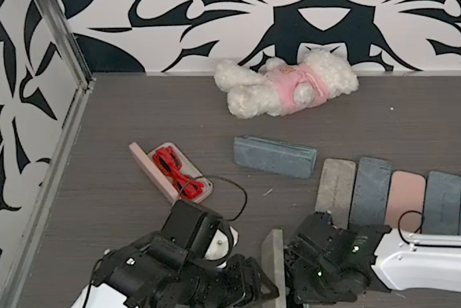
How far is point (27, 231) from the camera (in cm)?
102.2
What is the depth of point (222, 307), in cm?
67.8
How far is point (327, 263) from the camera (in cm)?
69.2
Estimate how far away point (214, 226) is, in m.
0.644
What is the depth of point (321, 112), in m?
1.138
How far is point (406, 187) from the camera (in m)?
0.997
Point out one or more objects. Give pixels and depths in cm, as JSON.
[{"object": "empty grey teal case", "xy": [266, 155], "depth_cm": 99.9}, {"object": "teal case yellow glasses", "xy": [337, 183], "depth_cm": 99.5}, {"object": "pink case thin glasses", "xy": [406, 188], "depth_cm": 99.4}, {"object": "grey case white glasses", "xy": [372, 173], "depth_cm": 101.2}, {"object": "white pink plush toy", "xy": [272, 90], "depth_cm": 107.1}]
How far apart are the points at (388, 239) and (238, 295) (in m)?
0.212
